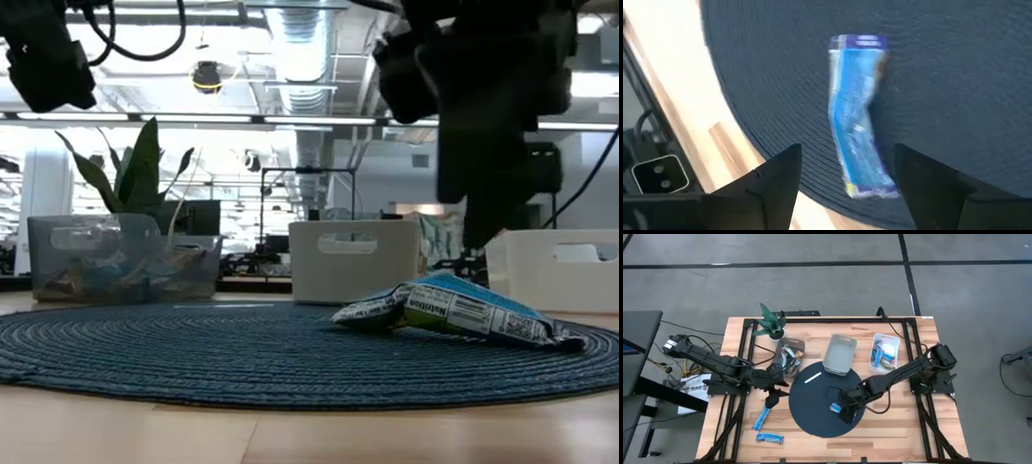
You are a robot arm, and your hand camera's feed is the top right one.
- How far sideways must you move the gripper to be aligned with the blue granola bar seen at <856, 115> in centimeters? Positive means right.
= 1.0
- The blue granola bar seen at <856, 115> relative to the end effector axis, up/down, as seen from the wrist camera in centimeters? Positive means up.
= 0.4
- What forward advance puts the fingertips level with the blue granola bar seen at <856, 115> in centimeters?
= 4.5
